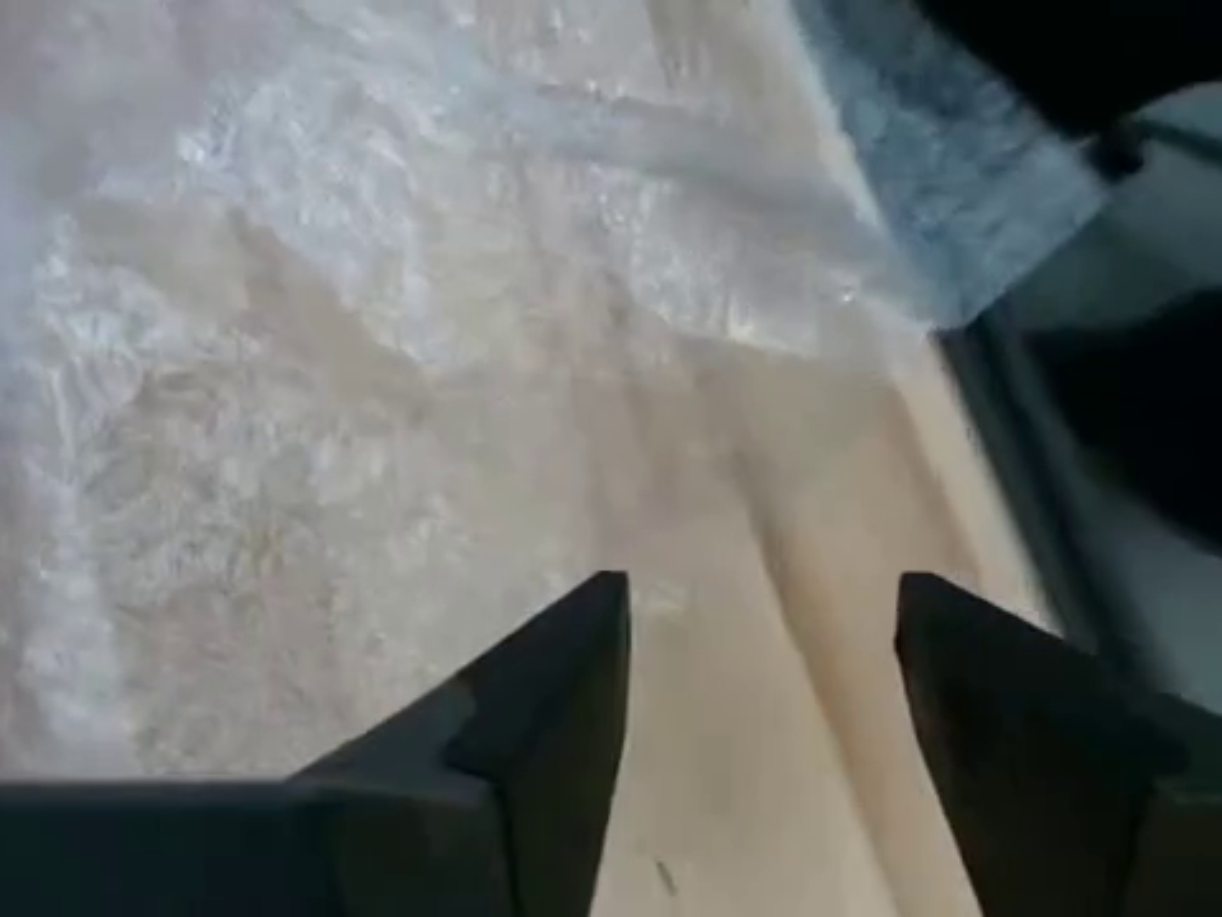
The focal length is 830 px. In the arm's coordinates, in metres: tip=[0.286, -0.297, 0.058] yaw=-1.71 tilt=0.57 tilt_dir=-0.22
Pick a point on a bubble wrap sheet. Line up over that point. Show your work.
Bubble wrap sheet: at (304, 238)
Where the gripper would land: (731, 625)
Offset right in the image ~ -0.098 m
Offset up in the image ~ 0.087 m
Image right, in the arm's axes = (cos(yaw), sin(yaw)) = (cos(-1.71), sin(-1.71)) = (-0.139, -0.990)
Image up, in the arm's axes = (-sin(yaw), cos(yaw)) = (0.990, -0.139)
Move = offset right * image right + offset up * image up = -0.098 * (-0.139, -0.990) + 0.087 * (0.990, -0.139) = (0.100, 0.085) m
New position = tip + move = (0.286, -0.297) + (0.100, 0.085) = (0.386, -0.212) m
Length of the move = sqrt(0.100**2 + 0.085**2) = 0.131 m
Lined up before moving (within 0.02 m)? 0.131 >= 0.02, so no
